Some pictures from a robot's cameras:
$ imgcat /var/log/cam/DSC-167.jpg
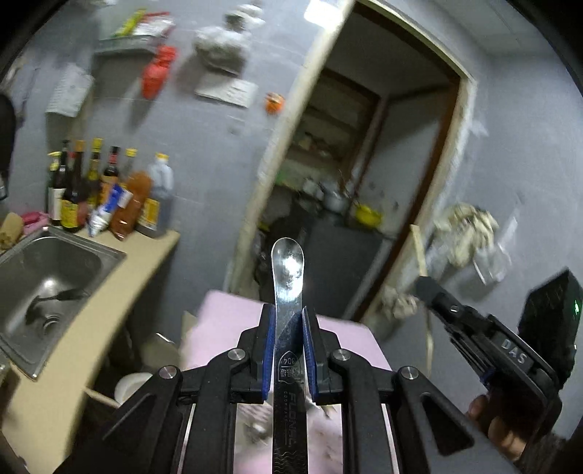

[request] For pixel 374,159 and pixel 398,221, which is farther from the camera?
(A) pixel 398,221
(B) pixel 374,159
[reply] B
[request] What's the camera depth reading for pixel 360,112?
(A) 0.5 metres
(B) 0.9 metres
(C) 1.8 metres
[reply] C
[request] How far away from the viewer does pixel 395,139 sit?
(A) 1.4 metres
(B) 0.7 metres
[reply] A
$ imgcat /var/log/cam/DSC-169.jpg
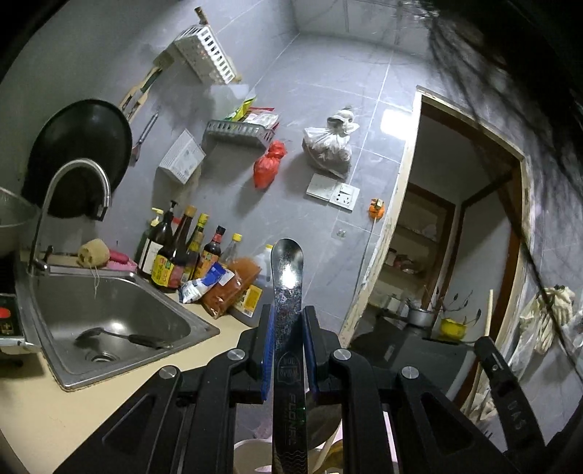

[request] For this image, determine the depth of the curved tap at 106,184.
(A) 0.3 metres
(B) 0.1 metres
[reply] A
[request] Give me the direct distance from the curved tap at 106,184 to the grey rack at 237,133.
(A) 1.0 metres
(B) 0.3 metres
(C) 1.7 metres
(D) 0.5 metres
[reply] D
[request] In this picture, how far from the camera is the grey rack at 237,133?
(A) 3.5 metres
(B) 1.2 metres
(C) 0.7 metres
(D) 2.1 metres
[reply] C
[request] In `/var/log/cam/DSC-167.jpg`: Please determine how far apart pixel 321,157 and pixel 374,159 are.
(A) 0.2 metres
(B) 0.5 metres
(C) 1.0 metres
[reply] B
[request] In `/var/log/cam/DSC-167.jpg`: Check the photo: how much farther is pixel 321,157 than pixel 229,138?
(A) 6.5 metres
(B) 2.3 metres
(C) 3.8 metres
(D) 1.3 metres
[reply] D
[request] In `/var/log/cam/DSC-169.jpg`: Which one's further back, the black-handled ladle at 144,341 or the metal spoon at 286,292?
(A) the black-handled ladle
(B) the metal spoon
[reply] A
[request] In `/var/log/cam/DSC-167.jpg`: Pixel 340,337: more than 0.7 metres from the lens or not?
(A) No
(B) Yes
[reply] A
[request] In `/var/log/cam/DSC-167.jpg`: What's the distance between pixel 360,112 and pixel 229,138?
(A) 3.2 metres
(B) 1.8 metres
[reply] B
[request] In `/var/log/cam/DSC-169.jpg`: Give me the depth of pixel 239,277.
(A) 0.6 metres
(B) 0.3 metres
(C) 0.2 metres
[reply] A
